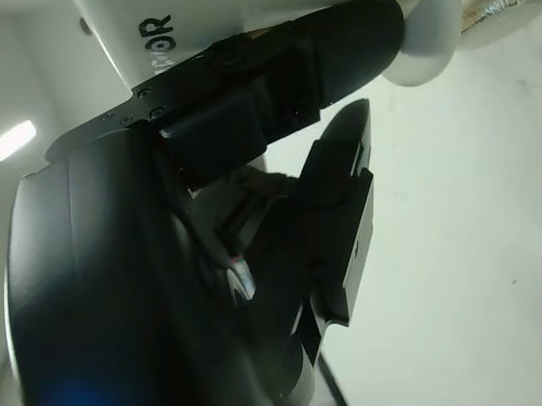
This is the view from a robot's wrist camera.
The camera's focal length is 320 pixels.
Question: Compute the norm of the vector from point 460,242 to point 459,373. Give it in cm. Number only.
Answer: 9.1

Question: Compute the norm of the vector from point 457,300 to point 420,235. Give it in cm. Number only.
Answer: 3.8

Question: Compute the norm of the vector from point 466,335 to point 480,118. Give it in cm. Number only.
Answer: 11.5

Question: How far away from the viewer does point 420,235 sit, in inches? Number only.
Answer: 7.2

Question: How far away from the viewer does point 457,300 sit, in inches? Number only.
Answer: 6.7

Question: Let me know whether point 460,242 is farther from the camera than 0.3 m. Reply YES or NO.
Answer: NO

